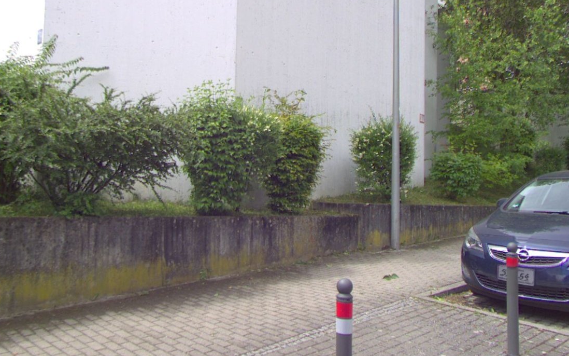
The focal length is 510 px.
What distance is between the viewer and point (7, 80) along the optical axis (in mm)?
5891

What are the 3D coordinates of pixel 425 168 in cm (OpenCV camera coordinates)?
(433, -27, 1664)

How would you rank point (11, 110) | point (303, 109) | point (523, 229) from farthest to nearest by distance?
point (303, 109) → point (523, 229) → point (11, 110)

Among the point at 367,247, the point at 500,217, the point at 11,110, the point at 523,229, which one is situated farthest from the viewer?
the point at 367,247

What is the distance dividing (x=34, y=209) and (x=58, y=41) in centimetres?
285

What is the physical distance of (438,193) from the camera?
12.9 meters

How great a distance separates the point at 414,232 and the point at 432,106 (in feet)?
26.6

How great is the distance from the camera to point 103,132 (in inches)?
208

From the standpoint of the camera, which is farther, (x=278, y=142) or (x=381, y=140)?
(x=381, y=140)

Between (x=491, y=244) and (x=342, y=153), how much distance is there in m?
5.36

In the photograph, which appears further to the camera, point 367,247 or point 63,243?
point 367,247

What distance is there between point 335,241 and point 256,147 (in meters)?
2.56

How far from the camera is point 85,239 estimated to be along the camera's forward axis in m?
5.27

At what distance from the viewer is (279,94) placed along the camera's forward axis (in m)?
9.19

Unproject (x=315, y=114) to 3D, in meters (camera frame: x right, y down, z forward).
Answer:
(0.46, -0.96, 8.16)

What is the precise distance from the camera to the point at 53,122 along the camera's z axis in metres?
5.25

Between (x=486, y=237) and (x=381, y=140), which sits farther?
(x=381, y=140)

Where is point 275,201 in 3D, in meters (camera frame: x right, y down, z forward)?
(-0.16, 0.36, 8.09)

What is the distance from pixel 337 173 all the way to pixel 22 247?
6.91m

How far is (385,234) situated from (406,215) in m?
0.77

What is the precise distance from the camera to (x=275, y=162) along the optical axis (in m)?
8.16

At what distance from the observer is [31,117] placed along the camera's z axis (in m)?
5.03

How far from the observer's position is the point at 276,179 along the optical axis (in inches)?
313
